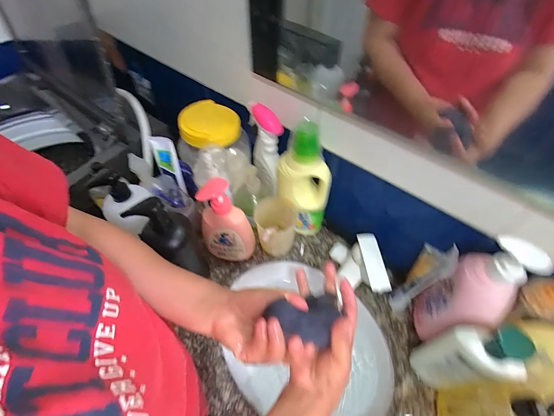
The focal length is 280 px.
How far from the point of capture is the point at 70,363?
0.648 feet

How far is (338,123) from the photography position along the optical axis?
0.474 metres

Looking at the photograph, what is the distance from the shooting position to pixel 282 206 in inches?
22.78

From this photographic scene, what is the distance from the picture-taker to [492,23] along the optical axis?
63.9 cm

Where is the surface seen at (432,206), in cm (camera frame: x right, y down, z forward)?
(25.3, -0.3, 44.7)

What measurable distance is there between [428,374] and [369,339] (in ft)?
0.525

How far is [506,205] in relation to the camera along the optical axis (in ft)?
1.228

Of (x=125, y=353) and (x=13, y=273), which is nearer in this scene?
(x=13, y=273)

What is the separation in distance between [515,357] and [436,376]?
6.03 inches

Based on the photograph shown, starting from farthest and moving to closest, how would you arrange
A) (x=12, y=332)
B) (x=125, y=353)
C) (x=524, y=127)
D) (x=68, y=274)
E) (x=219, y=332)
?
(x=524, y=127) > (x=219, y=332) > (x=125, y=353) > (x=68, y=274) > (x=12, y=332)

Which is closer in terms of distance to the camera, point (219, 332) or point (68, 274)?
point (68, 274)

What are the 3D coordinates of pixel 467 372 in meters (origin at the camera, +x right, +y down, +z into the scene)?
(0.255, 0.221, 0.370)

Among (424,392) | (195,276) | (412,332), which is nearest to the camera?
(195,276)

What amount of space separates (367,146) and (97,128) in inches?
24.13

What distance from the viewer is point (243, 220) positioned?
20.21 inches

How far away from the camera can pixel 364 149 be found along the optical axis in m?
0.472

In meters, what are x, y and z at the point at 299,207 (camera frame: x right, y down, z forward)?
(0.047, 0.000, 0.570)

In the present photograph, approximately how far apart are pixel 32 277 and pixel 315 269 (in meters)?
0.491

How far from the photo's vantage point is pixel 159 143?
0.532 m

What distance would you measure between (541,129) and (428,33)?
1.320 m

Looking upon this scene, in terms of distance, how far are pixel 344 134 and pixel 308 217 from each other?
193mm

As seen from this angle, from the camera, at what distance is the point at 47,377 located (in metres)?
0.179

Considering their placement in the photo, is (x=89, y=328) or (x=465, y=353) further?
(x=465, y=353)
